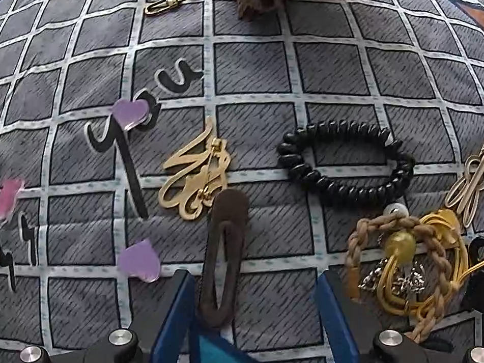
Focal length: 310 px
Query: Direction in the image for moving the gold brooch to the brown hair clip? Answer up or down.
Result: down
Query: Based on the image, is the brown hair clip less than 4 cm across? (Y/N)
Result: Y
